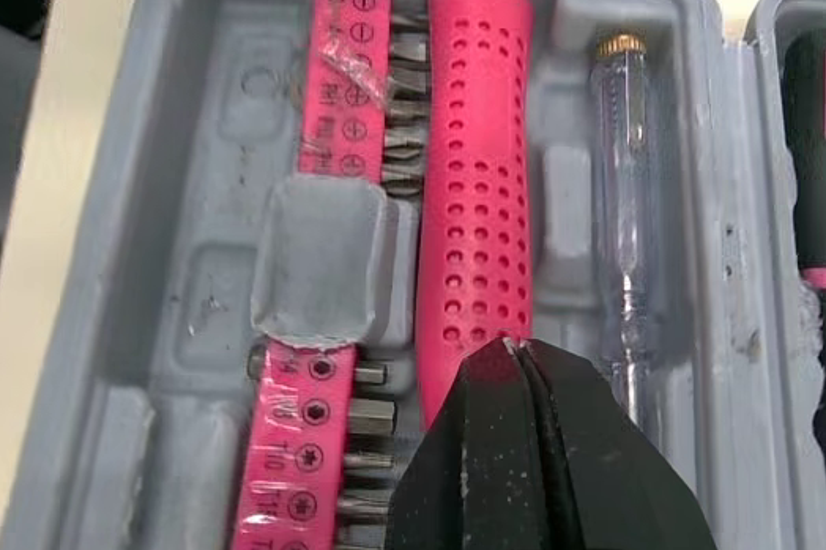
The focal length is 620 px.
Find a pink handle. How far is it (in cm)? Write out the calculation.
Pixel: (478, 180)
Opposite edges: (424, 200), (528, 200)
Span in pixels = 528 - 424 = 104 px
Real span: about 2.0 cm
Distance from the camera = focal length * real span / span in pixels = 620 * 2.0 / 104 = 11.9 cm
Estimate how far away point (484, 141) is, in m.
0.118
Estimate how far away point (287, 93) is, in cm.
13.3
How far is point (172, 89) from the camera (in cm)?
12.1
